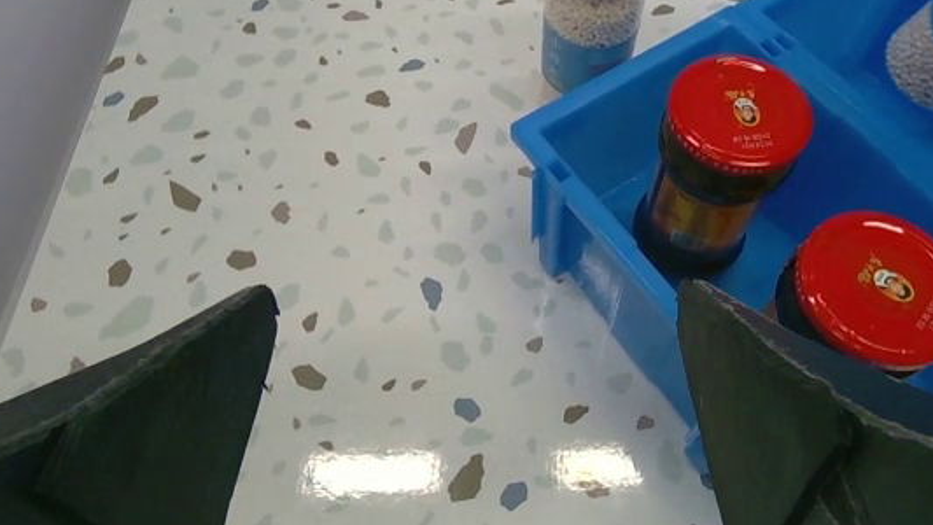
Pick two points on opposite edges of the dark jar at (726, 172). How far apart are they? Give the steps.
Actual span ≈ 5.7 cm
Edge pixels: (660, 132), (764, 196)
Span in pixels = √((764 - 660)² + (196 - 132)²) = 122 px
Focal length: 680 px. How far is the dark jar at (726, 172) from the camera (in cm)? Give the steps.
Depth = focal length × actual span / span in pixels = 680 × 5.7 / 122 = 31.8 cm
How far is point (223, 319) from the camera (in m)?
0.122
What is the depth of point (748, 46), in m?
0.373
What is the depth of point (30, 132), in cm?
47.9
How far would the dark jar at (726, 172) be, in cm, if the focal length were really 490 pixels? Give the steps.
Depth = focal length × actual span / span in pixels = 490 × 5.7 / 122 = 22.9 cm
